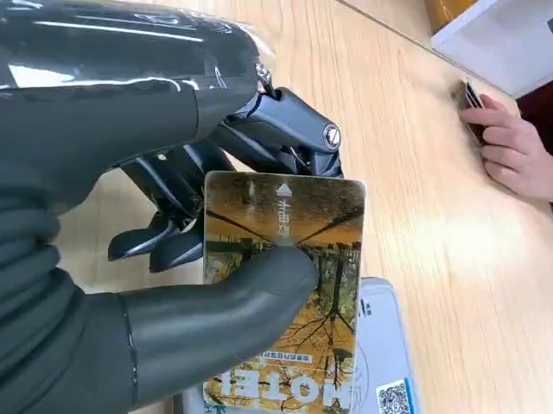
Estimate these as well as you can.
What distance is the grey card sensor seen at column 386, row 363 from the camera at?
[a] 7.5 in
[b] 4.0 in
[a] 7.5 in
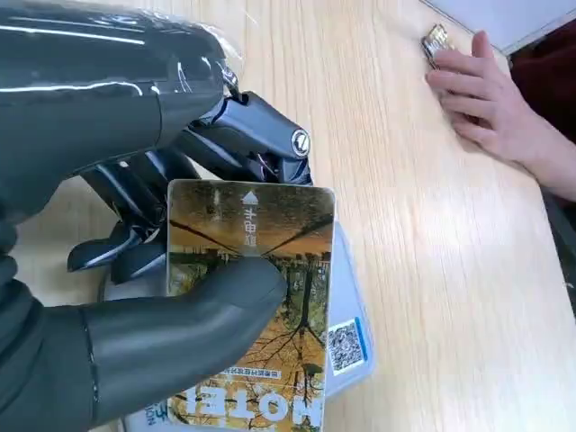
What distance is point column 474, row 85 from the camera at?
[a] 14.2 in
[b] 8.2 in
[a] 14.2 in
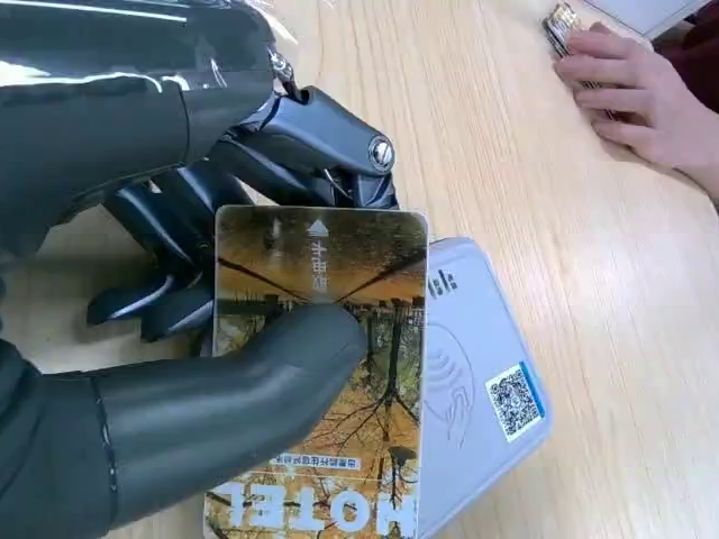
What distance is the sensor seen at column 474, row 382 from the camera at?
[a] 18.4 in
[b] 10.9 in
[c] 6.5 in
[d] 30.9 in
[c] 6.5 in
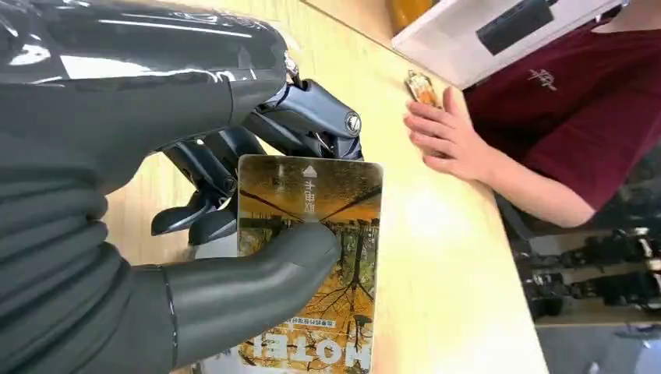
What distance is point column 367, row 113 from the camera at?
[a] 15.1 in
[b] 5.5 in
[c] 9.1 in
[a] 15.1 in
